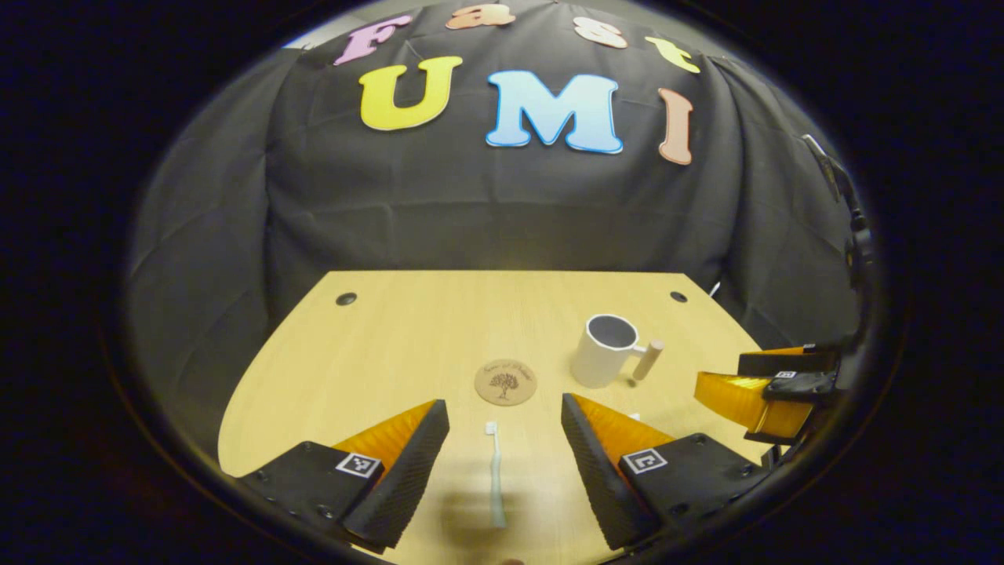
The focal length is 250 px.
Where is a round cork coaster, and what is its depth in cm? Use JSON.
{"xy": [503, 379], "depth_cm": 39.8}
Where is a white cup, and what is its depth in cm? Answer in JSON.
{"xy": [601, 359], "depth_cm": 33.5}
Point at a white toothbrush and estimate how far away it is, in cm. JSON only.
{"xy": [492, 424], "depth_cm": 32.1}
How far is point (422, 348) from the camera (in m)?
0.453
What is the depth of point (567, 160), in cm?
63.9
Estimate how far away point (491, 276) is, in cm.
71.5
